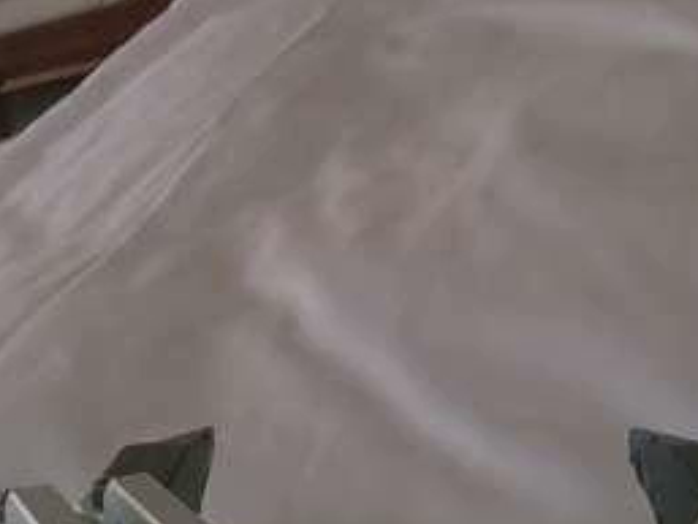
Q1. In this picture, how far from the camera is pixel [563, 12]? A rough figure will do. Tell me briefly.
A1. Looks like 726 mm.

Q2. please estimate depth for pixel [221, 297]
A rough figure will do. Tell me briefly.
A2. 510 mm.

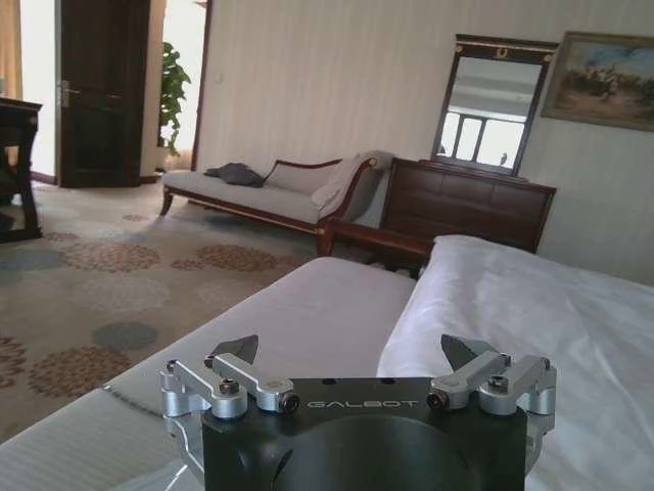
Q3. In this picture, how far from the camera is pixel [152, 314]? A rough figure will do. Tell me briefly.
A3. Looks like 1825 mm.

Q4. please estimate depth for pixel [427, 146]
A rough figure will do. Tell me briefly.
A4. 3411 mm.

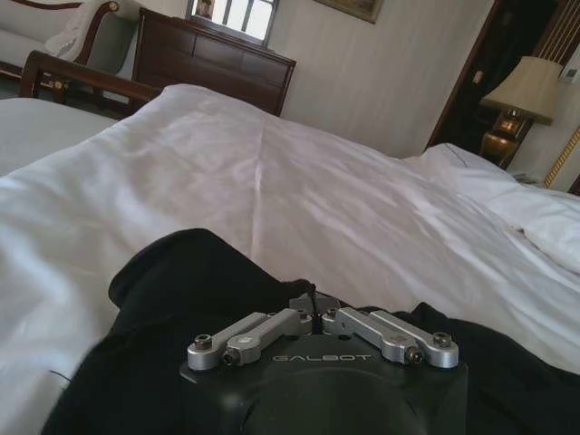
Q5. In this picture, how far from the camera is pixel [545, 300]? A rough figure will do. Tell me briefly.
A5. Looks like 570 mm.

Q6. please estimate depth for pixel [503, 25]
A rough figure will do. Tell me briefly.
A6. 3033 mm.

